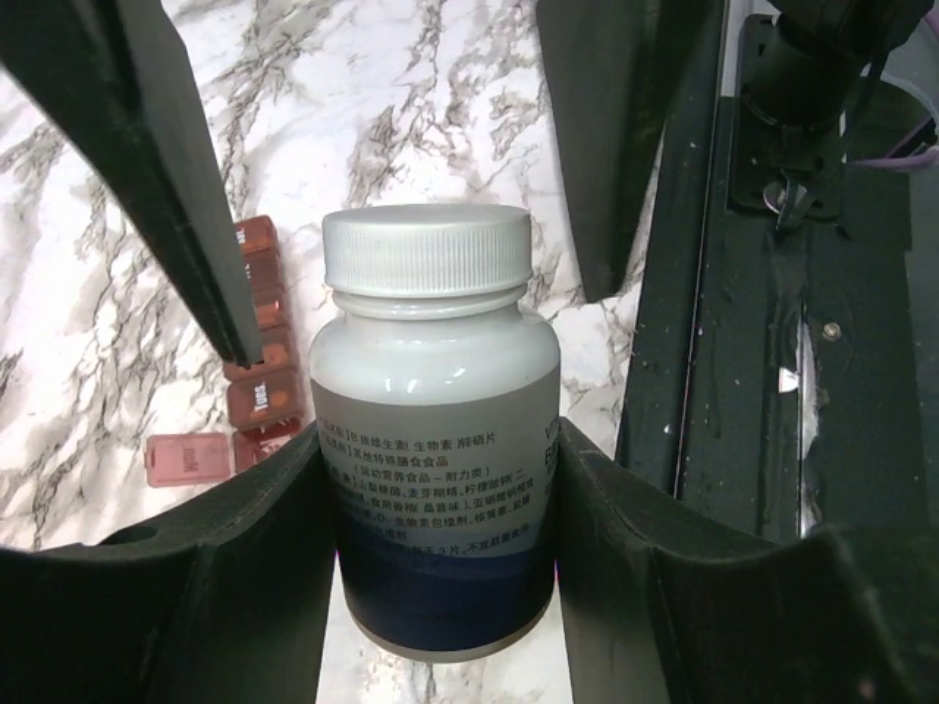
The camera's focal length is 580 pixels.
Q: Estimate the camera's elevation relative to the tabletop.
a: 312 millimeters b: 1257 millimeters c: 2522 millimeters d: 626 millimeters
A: a: 312 millimeters
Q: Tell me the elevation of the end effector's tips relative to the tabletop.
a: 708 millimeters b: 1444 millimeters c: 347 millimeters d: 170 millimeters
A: d: 170 millimeters
